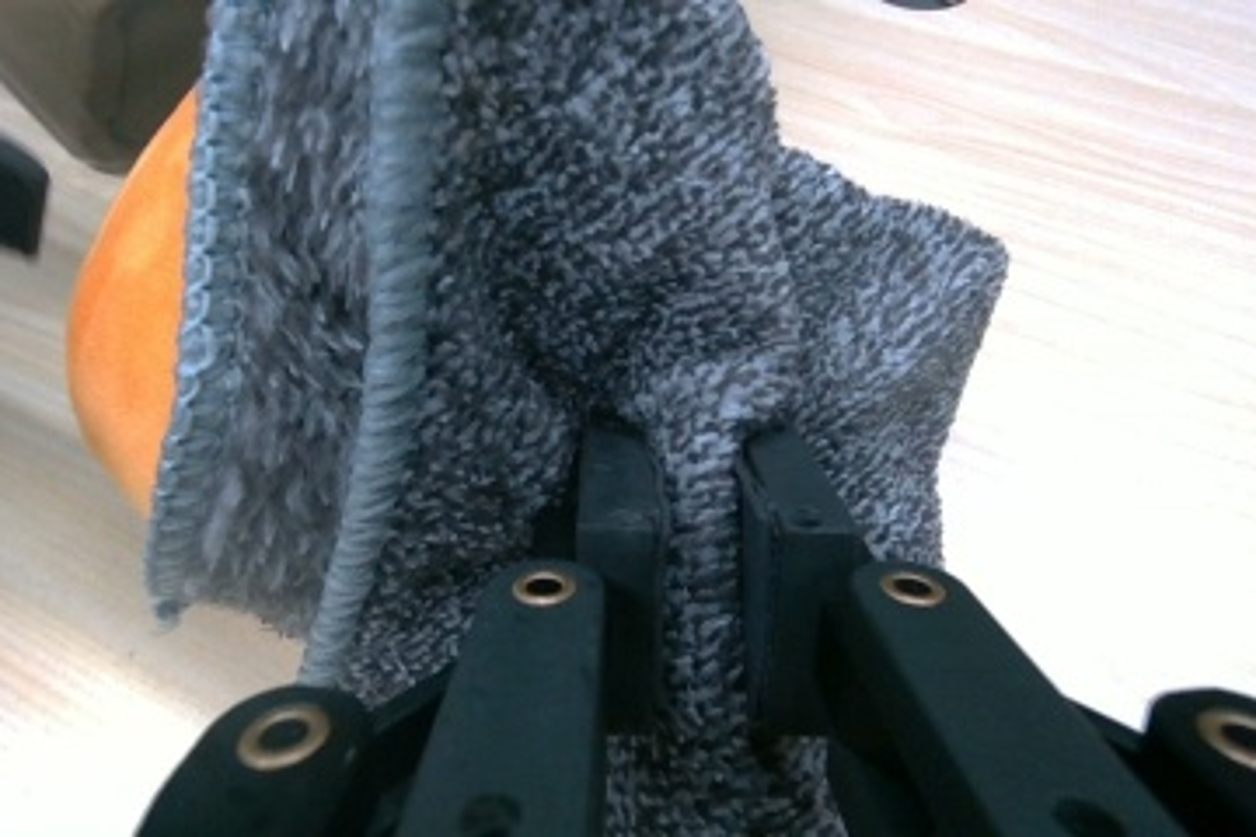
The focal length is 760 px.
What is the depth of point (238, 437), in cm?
8.8
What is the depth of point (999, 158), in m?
0.255
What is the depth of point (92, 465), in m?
0.200
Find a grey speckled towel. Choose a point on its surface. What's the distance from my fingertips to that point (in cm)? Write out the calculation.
Where the fingertips would meet: at (676, 462), depth ≈ 11.2 cm
Grey speckled towel: at (521, 242), depth ≈ 9.0 cm
Ahead = object depth - fingertip depth = 9.0 - 11.2 = -2.2 cm
Right of the fingertips ≈ -2.0 cm
Down from the fingertips ≈ -2.7 cm
Total distance = sqrt(ahead^2 + right^2 + down^2) = sqrt((-2.2)^2 + (-2.0)^2 + (-2.7)^2) = 4.0 cm
